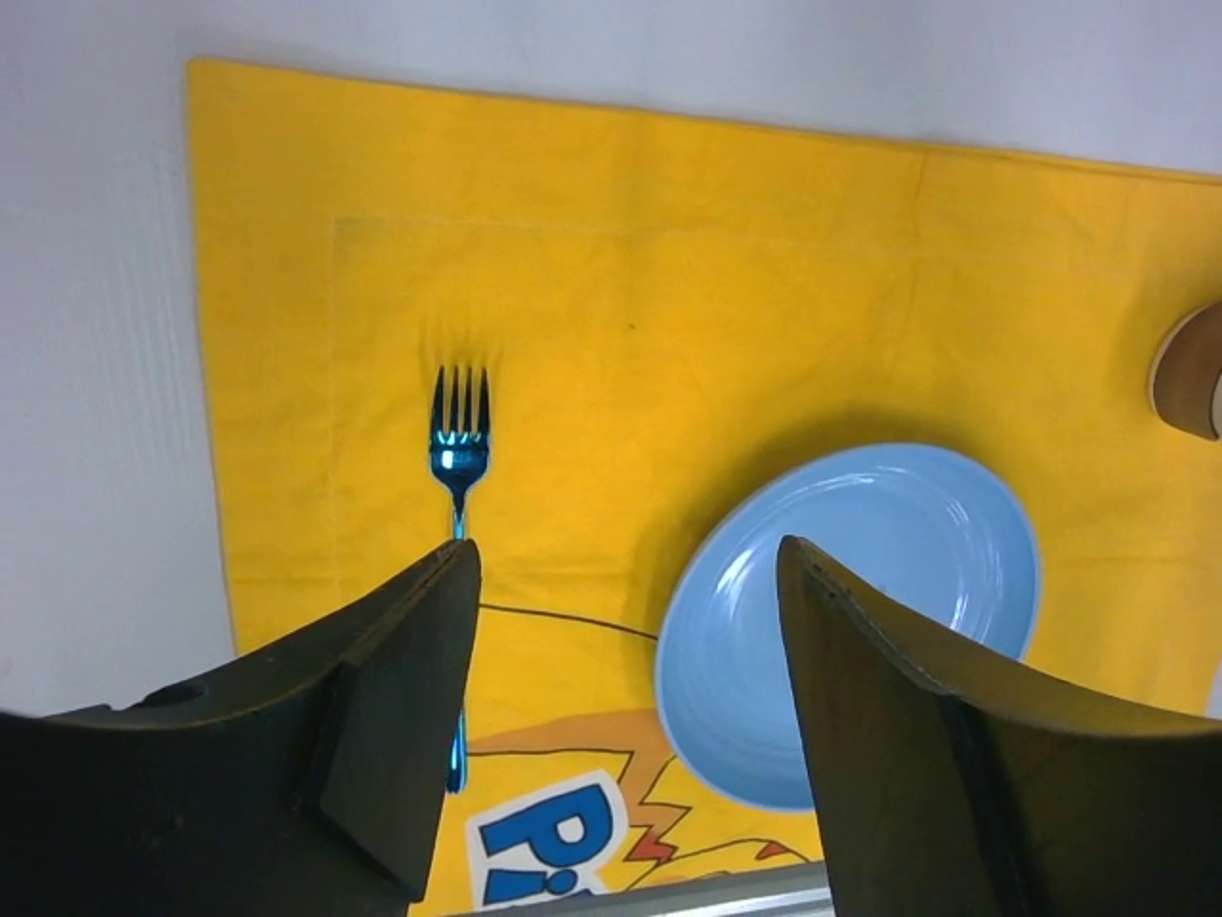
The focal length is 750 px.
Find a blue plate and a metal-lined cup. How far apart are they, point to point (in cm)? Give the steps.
Blue plate: pixel (913, 516), depth ≈ 35.7 cm
Metal-lined cup: pixel (1186, 377), depth ≈ 34.9 cm
Offset across the image ≈ 14.3 cm
Depth offset = 35.7 − 34.9 = 0.8 cm
Distance = √(offset across the image² + depth offset²) = √(14.3² + 0.8²) = 14.3 cm
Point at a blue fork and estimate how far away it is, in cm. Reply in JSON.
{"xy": [455, 430], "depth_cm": 29.5}
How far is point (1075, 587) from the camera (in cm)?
40.5
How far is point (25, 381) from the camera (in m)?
0.256
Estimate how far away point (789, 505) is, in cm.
33.4
